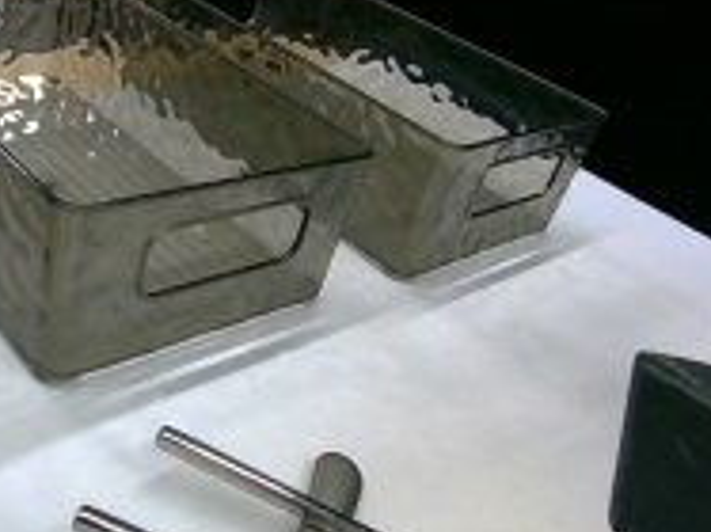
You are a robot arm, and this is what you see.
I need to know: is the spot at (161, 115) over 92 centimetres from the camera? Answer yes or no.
no
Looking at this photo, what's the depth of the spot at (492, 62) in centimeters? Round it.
about 54 centimetres
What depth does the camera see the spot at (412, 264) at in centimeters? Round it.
about 43 centimetres
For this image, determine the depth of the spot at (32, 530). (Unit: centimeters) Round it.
about 24 centimetres
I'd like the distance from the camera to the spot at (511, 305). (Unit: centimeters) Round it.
about 44 centimetres
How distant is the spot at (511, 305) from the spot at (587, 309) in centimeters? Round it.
about 5 centimetres
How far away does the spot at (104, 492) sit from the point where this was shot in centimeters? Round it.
about 26 centimetres
